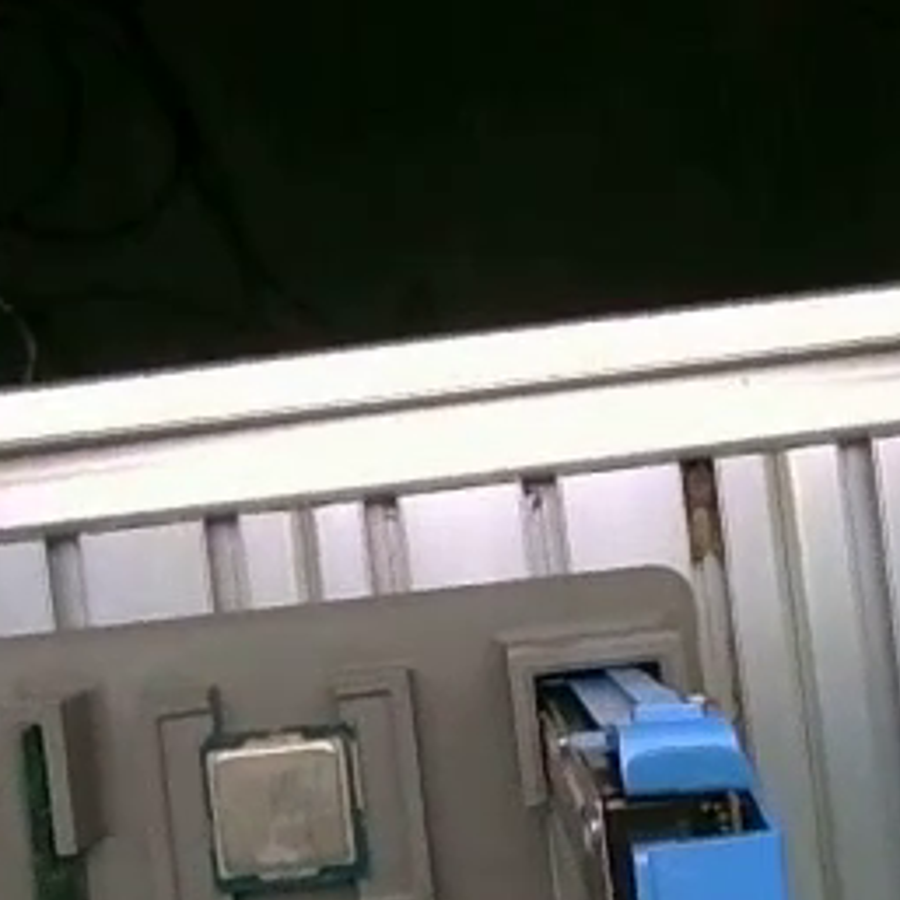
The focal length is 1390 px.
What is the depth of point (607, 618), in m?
0.338
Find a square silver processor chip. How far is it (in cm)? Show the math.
Pixel: (281, 789)
Endpoints: (276, 738), (290, 884)
Span in pixels = sqrt((290 - 276)^2 + (884 - 738)^2) = 147 px
Real span ≈ 3.5 cm
Distance = focal length * real span / span in pixels = 1390 * 3.5 / 147 = 33.1 cm
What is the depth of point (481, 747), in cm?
33.6
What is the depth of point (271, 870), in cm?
32.5
